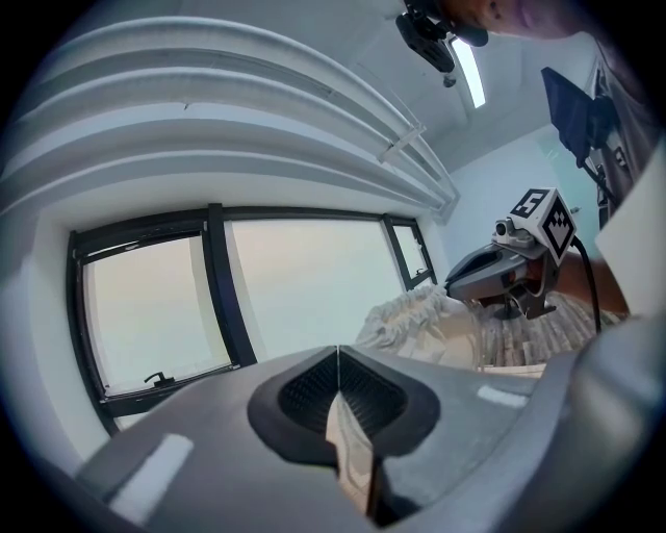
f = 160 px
[request] Of the spot at pixel 375,205 and the spot at pixel 290,255, is the latter farther from the camera? Format: JSON
[reply] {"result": false}
[request] Measure the spot at pixel 290,255 to the spot at pixel 375,205, straight line. (Unit: m) Format: JSON
[reply] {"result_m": 0.95}
[request] Where along the depth axis is the spot at pixel 236,205, counting from the camera? (Unit: m) Format: JSON
[reply] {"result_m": 0.79}
[request] Estimate the distance between the camera and the spot at pixel 421,263. (Unit: m) Format: JSON
[reply] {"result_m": 2.16}
[request] please estimate depth for the spot at pixel 425,160
(Unit: m) Format: JSON
[reply] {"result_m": 1.29}
[request] At what distance from the camera does the spot at pixel 365,209 appear? (Unit: m) Format: JSON
[reply] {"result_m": 1.48}
[request] What distance separates the spot at pixel 421,263 from the spot at pixel 373,232? (Unit: m) Format: JSON
[reply] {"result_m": 1.09}
